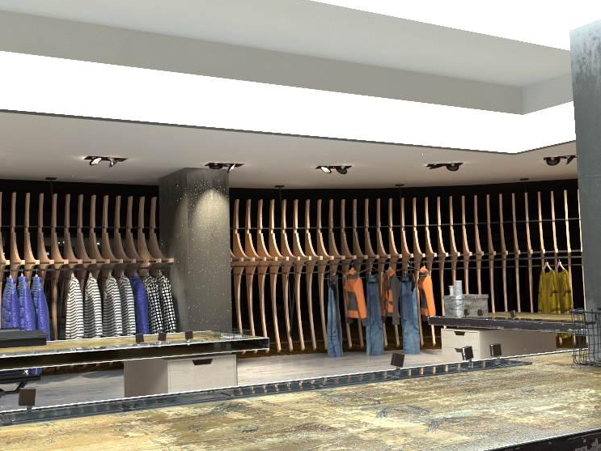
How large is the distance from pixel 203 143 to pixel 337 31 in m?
3.84

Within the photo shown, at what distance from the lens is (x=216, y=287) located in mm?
9840

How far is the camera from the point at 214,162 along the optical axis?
944 centimetres

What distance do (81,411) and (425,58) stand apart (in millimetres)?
3655

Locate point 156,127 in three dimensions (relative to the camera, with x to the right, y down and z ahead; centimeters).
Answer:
(-146, -99, 722)

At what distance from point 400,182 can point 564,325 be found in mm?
5890

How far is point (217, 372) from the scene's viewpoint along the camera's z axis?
5574mm

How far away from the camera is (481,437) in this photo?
2051mm

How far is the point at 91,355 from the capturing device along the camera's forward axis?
5539 mm

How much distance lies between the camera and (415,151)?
9135mm

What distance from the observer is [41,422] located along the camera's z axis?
8.01ft

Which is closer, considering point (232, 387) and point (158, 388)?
point (232, 387)

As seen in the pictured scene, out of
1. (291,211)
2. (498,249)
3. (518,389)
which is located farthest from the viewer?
(498,249)

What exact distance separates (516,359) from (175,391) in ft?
8.67

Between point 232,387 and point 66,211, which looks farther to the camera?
point 66,211

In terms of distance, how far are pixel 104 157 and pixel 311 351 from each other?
5.21 metres

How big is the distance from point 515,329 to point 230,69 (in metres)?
3.92

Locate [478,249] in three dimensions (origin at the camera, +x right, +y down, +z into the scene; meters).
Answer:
(2.87, 0.39, 11.65)

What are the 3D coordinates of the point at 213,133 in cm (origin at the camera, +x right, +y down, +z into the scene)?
(-92, -98, 759)

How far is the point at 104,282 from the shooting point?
34.2 feet

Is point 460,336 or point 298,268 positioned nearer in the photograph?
point 460,336

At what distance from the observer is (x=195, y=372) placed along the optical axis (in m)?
5.48

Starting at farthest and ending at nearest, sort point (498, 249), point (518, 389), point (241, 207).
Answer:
point (498, 249), point (241, 207), point (518, 389)
